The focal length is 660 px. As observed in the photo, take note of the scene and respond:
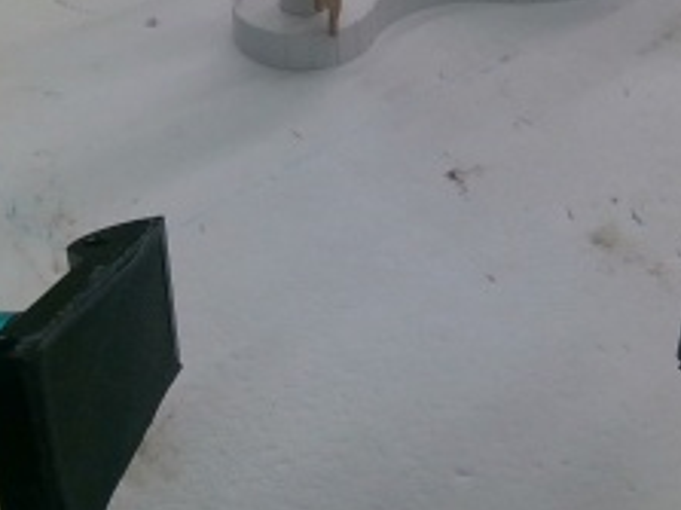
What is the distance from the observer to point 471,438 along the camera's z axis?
15.5cm

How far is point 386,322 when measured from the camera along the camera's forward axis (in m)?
0.178

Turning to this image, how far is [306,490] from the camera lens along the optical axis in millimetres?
148

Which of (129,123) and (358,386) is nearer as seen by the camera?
(358,386)

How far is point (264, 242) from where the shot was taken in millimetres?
198

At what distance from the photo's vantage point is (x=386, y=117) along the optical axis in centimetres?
23.8

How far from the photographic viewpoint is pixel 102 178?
21.7 centimetres

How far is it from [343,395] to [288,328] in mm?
25

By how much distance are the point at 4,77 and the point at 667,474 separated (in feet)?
0.848

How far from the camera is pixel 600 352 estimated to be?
0.559ft

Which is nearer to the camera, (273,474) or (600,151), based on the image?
(273,474)

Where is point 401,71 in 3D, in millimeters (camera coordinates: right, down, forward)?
(24, -72, 258)

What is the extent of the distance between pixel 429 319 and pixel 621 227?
0.071m

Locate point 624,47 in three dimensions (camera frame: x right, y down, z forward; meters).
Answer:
(0.119, -0.087, 0.270)

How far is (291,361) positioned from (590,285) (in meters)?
0.087

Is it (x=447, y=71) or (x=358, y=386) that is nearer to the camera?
(x=358, y=386)

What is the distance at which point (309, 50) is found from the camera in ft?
0.833

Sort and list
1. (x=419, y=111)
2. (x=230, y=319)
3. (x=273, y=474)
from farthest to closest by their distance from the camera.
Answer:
(x=419, y=111), (x=230, y=319), (x=273, y=474)

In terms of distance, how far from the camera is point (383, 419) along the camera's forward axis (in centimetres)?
15.9

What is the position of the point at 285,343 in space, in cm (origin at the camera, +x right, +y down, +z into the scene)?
(-1.4, 2.3, 17.4)

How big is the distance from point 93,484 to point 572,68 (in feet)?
0.791

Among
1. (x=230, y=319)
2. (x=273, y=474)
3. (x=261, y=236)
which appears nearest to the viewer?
(x=273, y=474)

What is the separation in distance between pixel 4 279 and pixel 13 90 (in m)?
0.097
